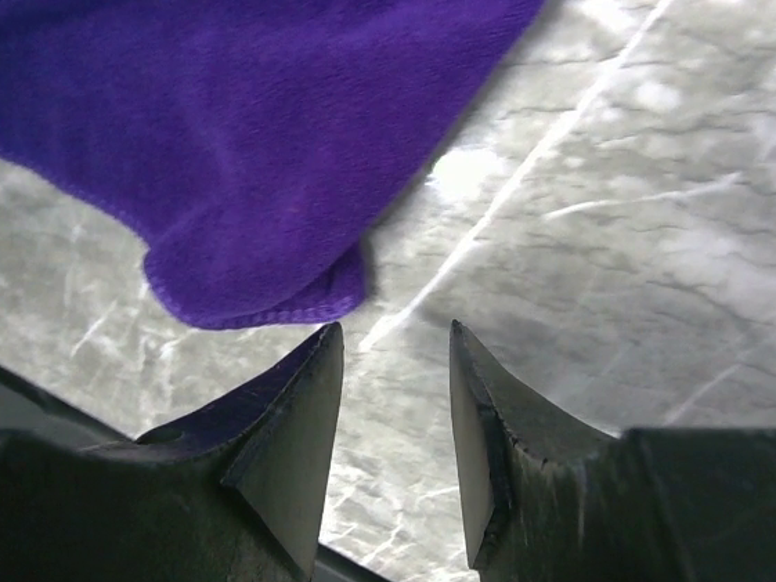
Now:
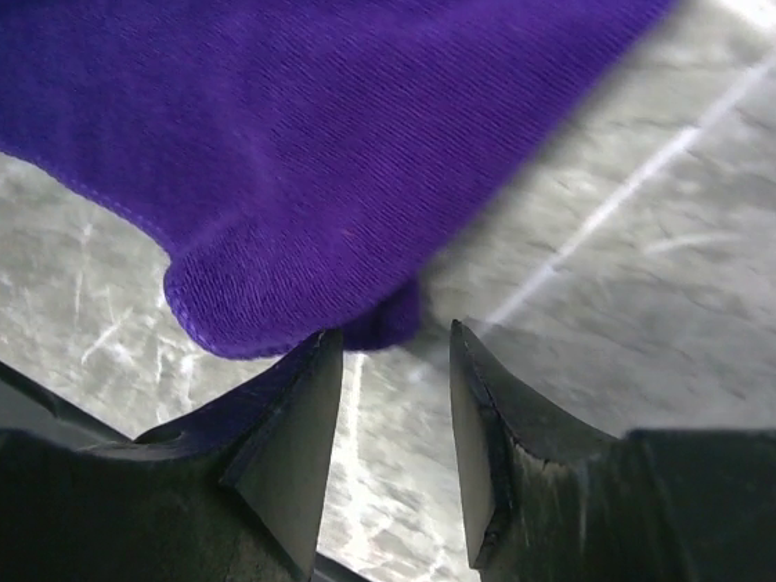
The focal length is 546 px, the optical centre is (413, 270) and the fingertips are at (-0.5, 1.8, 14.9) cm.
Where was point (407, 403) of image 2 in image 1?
[360, 372]
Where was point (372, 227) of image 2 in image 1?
[316, 204]
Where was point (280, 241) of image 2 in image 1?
[241, 222]
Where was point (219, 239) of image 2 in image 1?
[190, 226]
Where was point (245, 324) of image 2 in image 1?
[212, 293]
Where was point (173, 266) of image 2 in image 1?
[151, 251]
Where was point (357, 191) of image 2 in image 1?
[301, 174]
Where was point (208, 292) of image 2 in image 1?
[180, 269]
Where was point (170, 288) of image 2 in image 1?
[150, 272]
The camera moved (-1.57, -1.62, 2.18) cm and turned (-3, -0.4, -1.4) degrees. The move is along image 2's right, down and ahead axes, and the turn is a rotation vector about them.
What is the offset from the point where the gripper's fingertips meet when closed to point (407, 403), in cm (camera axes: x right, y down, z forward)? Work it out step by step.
Match in image 1: (360, 372)
Lens distortion: small
Without the rotation = (360, 372) rotated by (3, 0.4, 1.4) degrees = (362, 341)
Disparity in y = 341 − 403 = -62 px
Pixels from centre = 341 − 270 = 71 px
Depth = (focal length × move down − pixels from centre × move ahead) ÷ disparity = (546 × (-1.62) − 71 × 2.18) ÷ (-62) = (-884.52 − 154.78) ÷ (-62) = -1039.3 ÷ (-62) = 16.8 cm
Right of the camera = (x − centre x) × depth ÷ focal length = (407 − 413) × 16.8 ÷ 546 = -0.2 cm
Down from the camera = (y − centre y) × depth ÷ focal length = (403 − 270) × 16.8 ÷ 546 = 4.1 cm
From the fingertips = (right, down, depth) − fingertips = (-0.2, 4.1, 16.8) − (-0.5, 1.8, 14.9) = (0.3, 2.3, 1.9) cm
Would the fingertips close on that exact spot? no
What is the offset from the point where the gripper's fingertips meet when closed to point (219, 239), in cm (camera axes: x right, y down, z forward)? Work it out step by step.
Match in image 1: (190, 226)
Lens distortion: small
Without the rotation = (190, 226) rotated by (3, 0.4, 1.4) degrees = (195, 192)
Disparity in y = 192 − 239 = -47 px
Pixels from centre = 192 − 270 = -78 px
Depth = (focal length × move down − pixels from centre × move ahead) ÷ disparity = (546 × (-1.62) − (-78) × 2.18) ÷ (-47) = (-884.52 − (-170.04)) ÷ (-47) = -714.48 ÷ (-47) = 15.2 cm
Right of the camera = (x − centre x) × depth ÷ focal length = (219 − 413) × 15.2 ÷ 546 = -5.4 cm
Down from the camera = (y − centre y) × depth ÷ focal length = (239 − 270) × 15.2 ÷ 546 = -0.9 cm
From the fingertips = (right, down, depth) − fingertips = (-5.4, -0.9, 15.2) − (-0.5, 1.8, 14.9) = (-4.9, -2.7, 0.3) cm
Would the fingertips close on that exact spot? no
